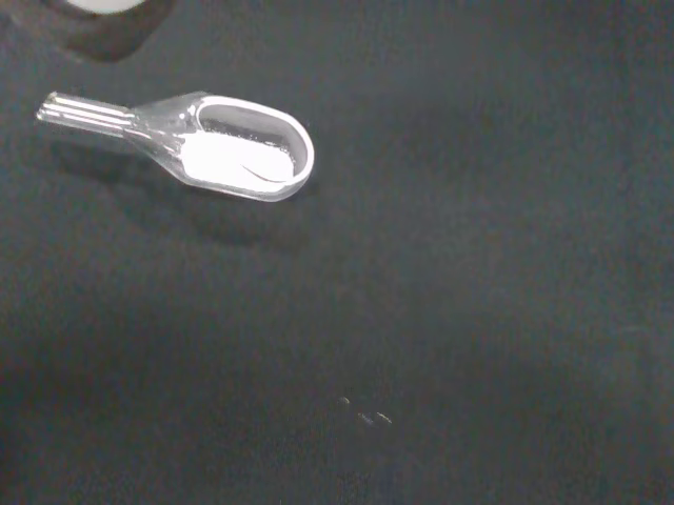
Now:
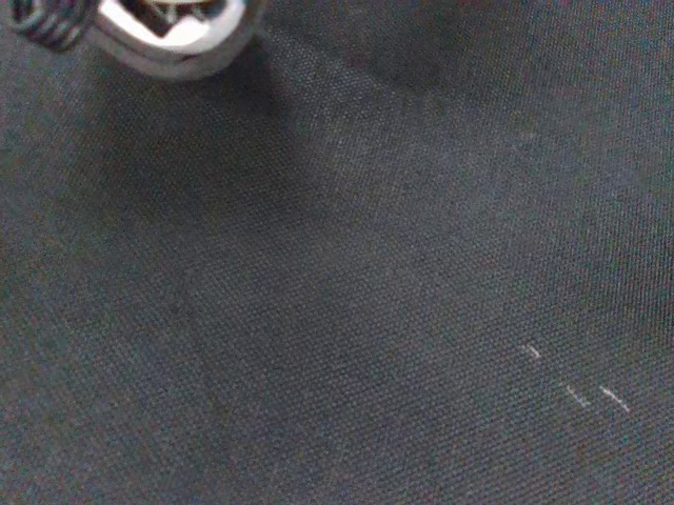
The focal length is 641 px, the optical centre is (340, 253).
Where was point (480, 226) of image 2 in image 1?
[324, 340]
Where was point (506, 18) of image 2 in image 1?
[335, 220]
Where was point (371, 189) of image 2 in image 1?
[268, 326]
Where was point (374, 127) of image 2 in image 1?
[268, 292]
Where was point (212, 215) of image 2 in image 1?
[189, 350]
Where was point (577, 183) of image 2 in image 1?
[373, 311]
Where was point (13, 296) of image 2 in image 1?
[96, 404]
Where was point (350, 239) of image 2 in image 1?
[259, 354]
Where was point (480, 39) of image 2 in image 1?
[322, 234]
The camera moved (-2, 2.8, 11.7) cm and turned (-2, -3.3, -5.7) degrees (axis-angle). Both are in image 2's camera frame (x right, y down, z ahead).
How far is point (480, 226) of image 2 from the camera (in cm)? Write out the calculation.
In image 1: (324, 340)
Lens distortion: small
Without the rotation = (324, 340) rotated by (2, 3.3, 5.7) degrees = (353, 317)
Disparity in x = 353 − 480 = -127 px
Pixels from centre = 353 − 340 = 13 px
Depth = (focal length × move right − pixels from centre × move ahead) / disparity = (641 × (-2) − 13 × 11.7) / (-127) = (-1282 − 152.1) / (-127) = -1434.1 / (-127) = 11.3 cm
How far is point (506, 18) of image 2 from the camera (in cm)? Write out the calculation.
In image 1: (335, 220)
Lens distortion: small
Without the rotation = (335, 220) rotated by (2, 3.3, 5.7) degrees = (376, 199)
Disparity in y = 199 − 18 = 181 px
Pixels from centre = 199 − 253 = -54 px
Depth = (focal length × move down − pixels from centre × move ahead) / disparity = (641 × 2.8 − (-54) × 11.7) / 181 = (1794.8 − (-631.8)) / 181 = 2426.6 / 181 = 13.4 cm
